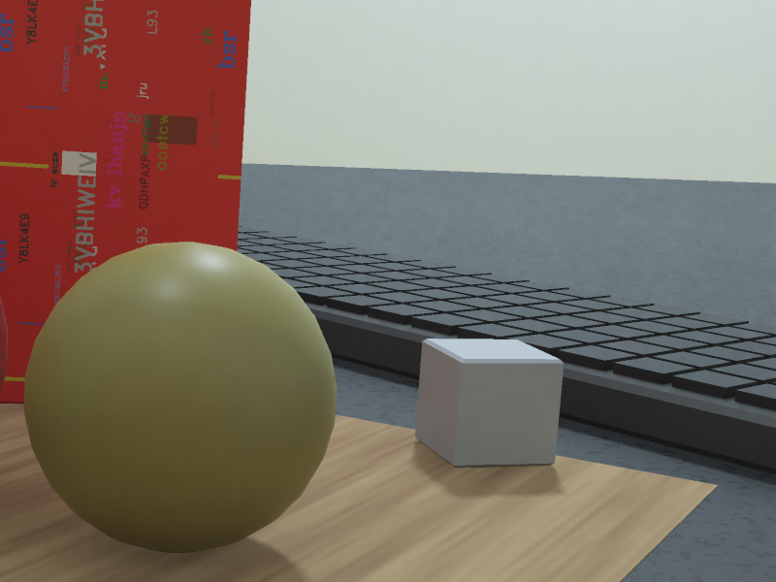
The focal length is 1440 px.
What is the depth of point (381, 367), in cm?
44.4
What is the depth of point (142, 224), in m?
0.366
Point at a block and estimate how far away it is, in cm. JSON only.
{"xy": [489, 403], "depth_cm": 33.6}
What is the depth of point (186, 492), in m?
0.241
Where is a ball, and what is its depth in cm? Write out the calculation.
Pixel: (179, 397)
Edge pixels: (99, 531), (260, 263)
Apparent size = √((260 − 99)² + (531 − 263)²) = 313 px
True size ≈ 5.5 cm
Distance from the camera = focal length × true size ÷ apparent size = 1440 × 5.5 ÷ 313 = 25.3 cm
